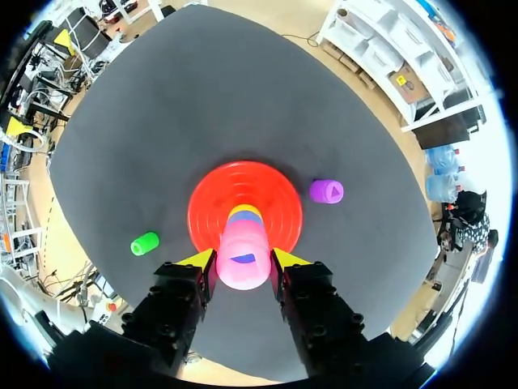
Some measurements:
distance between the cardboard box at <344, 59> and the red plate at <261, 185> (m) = 1.432
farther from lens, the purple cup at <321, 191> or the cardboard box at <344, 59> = cardboard box
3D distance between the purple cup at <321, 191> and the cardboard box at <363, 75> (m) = 1.399
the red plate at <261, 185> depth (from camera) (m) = 0.236
